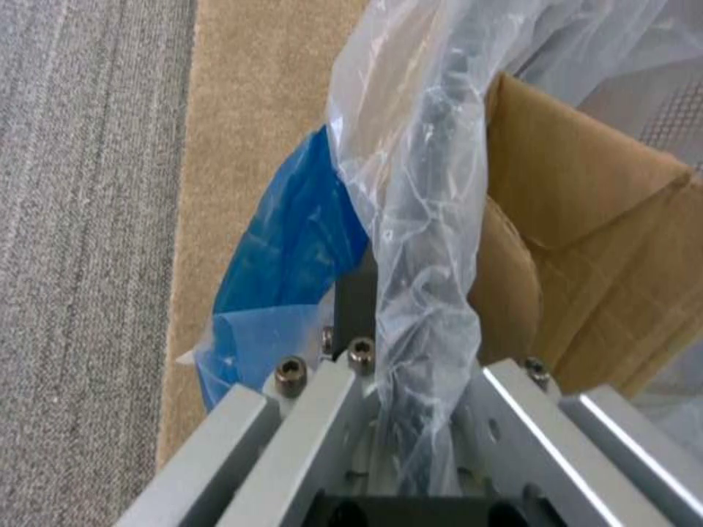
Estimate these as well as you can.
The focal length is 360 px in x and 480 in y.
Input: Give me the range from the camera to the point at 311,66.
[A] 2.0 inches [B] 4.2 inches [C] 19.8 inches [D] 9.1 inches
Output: [C]
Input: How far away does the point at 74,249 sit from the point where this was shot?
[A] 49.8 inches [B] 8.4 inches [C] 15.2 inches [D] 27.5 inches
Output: [C]
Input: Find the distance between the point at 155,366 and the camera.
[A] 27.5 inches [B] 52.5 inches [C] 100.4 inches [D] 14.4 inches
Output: [D]
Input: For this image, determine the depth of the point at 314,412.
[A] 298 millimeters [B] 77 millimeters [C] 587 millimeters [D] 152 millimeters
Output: [B]
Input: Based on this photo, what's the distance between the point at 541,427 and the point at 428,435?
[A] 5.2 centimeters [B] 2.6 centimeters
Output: [B]
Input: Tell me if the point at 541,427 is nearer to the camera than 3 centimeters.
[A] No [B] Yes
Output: [A]
